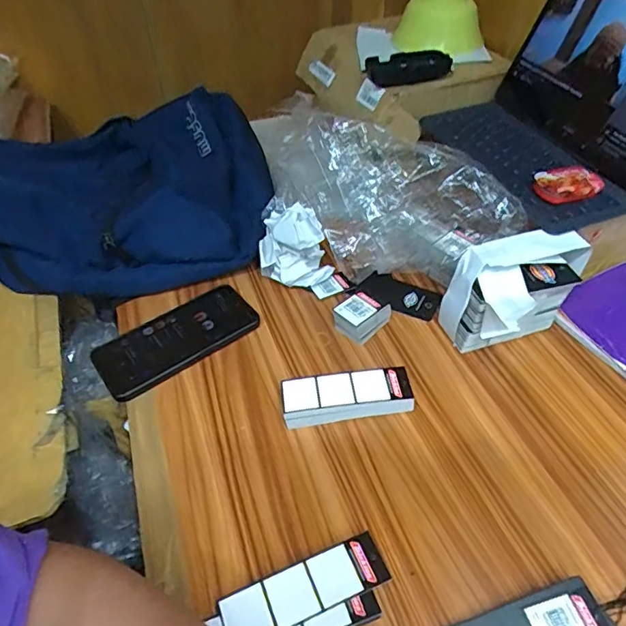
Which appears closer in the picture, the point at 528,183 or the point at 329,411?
the point at 329,411

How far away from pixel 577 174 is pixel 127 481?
609 millimetres

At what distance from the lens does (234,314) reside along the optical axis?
0.554m

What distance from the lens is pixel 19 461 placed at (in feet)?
1.483

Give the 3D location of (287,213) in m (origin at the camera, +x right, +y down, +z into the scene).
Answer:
(-0.028, -0.110, 0.546)

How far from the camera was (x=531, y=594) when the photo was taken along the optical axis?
35.7 centimetres

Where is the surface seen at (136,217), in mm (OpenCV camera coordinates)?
(-205, -110, 577)

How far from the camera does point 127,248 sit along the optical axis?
0.570 metres

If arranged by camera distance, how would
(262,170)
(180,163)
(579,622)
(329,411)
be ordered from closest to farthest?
(579,622)
(329,411)
(180,163)
(262,170)

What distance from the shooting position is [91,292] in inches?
23.09

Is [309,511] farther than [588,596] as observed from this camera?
Yes

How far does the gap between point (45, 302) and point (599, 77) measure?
2.284 feet

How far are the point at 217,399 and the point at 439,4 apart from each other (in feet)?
2.088

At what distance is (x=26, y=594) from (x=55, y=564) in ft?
0.073

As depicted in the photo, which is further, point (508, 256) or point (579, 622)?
point (508, 256)

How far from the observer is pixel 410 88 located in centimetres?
65.7

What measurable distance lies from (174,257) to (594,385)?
0.471 m

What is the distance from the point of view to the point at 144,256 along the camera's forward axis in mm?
576

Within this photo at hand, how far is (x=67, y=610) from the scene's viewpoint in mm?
274

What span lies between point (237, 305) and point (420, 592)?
1.087ft

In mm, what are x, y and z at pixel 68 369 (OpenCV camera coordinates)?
(-271, 62, 551)

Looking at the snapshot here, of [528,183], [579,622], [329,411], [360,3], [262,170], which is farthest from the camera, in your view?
[360,3]

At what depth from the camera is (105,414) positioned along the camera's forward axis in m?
0.542
